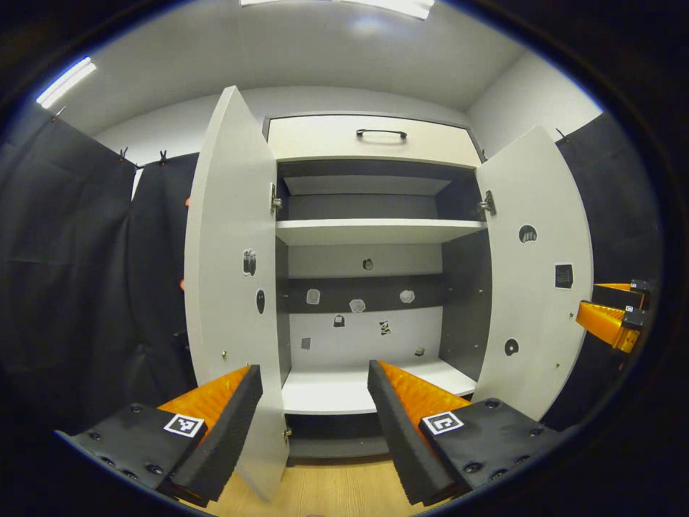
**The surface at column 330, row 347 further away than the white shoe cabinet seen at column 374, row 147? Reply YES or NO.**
YES.

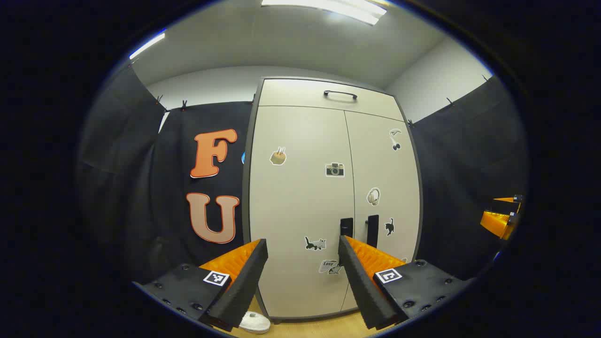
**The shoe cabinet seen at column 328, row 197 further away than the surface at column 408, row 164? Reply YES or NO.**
NO.

